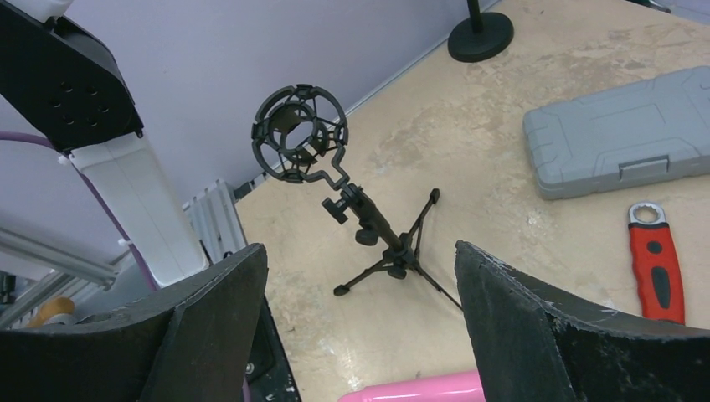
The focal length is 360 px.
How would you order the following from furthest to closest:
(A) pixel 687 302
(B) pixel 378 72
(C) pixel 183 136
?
1. (B) pixel 378 72
2. (C) pixel 183 136
3. (A) pixel 687 302

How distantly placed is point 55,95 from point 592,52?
622 mm

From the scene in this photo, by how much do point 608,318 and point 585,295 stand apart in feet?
1.17

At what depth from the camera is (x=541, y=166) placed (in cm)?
41.5

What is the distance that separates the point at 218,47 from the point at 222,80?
54 millimetres

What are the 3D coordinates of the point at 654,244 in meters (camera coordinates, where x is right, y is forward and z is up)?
(0.291, 0.358, -0.038)

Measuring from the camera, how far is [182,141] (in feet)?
2.10

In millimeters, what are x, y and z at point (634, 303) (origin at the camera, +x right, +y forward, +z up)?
(267, 352, -96)

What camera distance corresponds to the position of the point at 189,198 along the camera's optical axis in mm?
721

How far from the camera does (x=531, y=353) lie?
0.293 feet

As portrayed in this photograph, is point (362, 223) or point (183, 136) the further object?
point (183, 136)

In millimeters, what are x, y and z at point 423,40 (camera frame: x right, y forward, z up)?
(121, 711, 325)

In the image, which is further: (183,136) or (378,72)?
(378,72)

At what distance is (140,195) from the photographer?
12.77 inches

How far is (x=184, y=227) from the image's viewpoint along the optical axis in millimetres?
374

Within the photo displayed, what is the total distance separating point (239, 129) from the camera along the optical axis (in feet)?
2.20

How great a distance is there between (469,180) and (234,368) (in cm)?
43.6

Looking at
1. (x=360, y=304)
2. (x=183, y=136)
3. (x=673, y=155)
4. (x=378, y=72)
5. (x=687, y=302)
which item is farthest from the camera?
(x=378, y=72)

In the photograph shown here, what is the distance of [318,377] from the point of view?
45.0cm

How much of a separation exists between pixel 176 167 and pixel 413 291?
49.2 cm

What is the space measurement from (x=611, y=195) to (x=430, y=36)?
46.6cm

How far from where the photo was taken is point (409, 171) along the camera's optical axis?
0.55 meters
